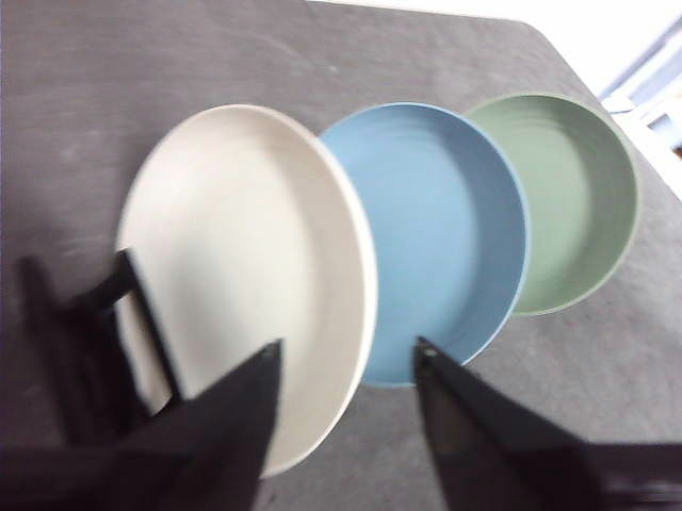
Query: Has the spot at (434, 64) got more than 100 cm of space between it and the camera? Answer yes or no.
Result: no
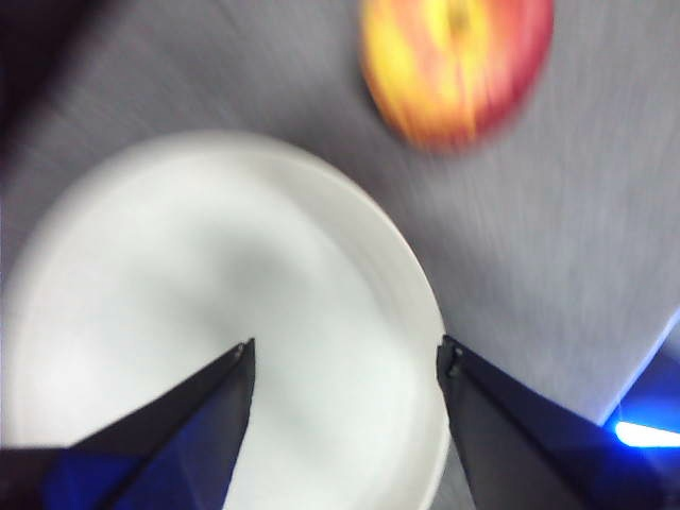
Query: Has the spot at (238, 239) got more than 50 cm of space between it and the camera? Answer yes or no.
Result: no
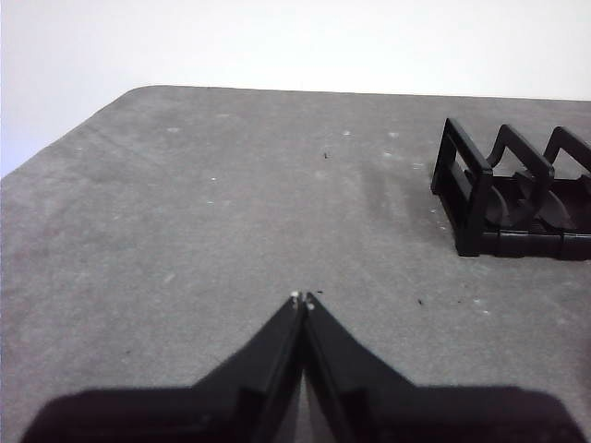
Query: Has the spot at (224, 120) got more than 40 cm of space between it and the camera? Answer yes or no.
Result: yes
